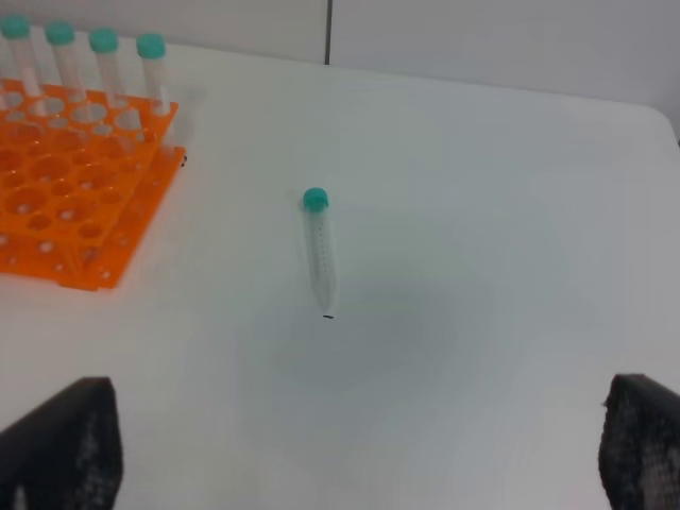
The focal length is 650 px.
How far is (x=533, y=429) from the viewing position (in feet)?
1.394

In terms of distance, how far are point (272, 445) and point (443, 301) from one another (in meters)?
0.171

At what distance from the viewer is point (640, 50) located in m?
0.657

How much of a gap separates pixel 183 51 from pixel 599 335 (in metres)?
0.512

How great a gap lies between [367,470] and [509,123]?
39.7cm

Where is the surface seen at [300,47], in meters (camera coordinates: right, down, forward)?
(-0.046, -0.226, 0.703)

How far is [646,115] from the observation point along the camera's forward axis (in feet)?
2.228

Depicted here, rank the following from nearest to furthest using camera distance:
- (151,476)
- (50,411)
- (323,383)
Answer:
(50,411) → (151,476) → (323,383)

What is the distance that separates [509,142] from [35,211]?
42.3 cm

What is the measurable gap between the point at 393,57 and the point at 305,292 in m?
0.327

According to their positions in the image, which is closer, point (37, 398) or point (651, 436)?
point (651, 436)

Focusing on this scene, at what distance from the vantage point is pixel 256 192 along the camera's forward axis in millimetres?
563

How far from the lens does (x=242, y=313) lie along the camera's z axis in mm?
474

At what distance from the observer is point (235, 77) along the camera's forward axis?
2.237 ft

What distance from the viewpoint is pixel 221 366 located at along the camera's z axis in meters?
0.443

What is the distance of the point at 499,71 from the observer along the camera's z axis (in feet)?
2.274

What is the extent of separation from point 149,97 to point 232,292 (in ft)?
0.577

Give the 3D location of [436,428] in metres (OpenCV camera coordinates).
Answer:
(0.061, 0.112, 0.421)

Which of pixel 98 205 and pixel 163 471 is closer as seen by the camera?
pixel 163 471

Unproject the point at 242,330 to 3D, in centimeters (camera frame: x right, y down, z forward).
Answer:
(-7.1, 5.4, 46.4)

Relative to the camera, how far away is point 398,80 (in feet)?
2.287

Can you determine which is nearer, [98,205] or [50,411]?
[50,411]

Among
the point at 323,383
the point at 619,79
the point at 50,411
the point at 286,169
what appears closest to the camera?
the point at 50,411
